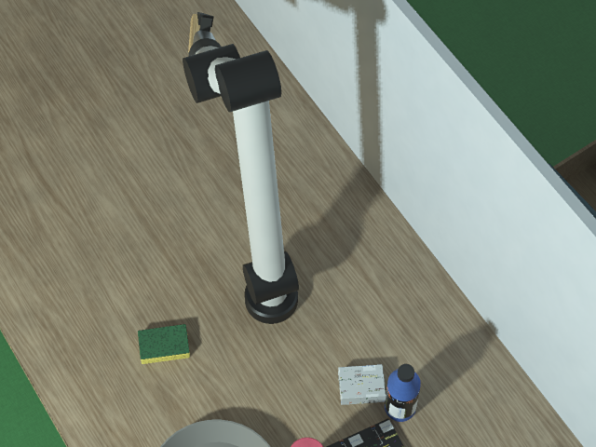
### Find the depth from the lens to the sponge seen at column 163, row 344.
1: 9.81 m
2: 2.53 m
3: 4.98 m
2

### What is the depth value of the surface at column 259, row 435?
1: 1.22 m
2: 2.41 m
2

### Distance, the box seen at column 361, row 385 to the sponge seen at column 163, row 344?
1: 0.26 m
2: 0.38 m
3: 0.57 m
2

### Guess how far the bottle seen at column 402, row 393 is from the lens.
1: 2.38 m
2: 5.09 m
1

